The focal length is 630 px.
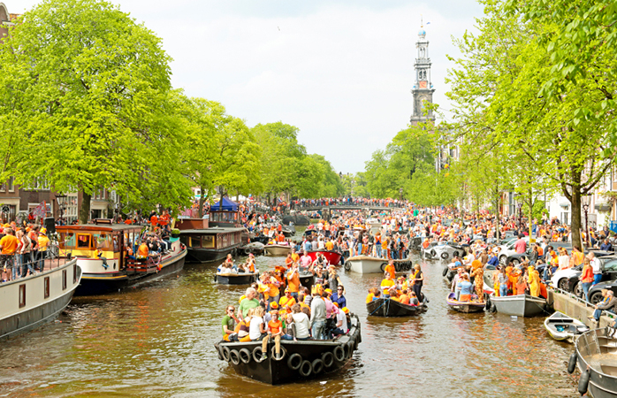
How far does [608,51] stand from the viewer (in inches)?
593

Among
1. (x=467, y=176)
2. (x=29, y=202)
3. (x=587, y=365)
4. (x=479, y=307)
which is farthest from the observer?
(x=467, y=176)

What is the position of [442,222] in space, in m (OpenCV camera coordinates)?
(16.79, 2.94, 79.25)

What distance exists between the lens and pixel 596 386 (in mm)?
12797

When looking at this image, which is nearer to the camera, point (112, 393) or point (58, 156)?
point (112, 393)

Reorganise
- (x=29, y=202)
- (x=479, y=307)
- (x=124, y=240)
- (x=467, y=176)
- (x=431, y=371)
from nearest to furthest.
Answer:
(x=431, y=371), (x=479, y=307), (x=124, y=240), (x=29, y=202), (x=467, y=176)

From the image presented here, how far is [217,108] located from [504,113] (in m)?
49.7

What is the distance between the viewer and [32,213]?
43.3 metres

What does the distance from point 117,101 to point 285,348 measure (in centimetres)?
2454

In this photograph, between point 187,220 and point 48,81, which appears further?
point 187,220

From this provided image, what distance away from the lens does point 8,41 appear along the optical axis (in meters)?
35.5

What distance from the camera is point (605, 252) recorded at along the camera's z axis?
2834cm

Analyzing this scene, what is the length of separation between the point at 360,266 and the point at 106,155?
1670cm

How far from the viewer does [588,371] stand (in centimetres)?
1324

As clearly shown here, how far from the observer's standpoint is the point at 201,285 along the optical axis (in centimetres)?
3356

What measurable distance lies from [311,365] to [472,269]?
14000 millimetres

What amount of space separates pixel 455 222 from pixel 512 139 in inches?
1902

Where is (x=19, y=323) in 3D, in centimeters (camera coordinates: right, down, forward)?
(-930, 399, 2030)

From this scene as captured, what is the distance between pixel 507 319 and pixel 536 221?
38.1 metres

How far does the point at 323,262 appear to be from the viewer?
3741cm

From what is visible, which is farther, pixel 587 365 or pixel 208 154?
pixel 208 154

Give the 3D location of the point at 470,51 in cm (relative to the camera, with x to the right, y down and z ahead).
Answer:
(788, -715, 3070)

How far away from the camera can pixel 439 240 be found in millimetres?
53750
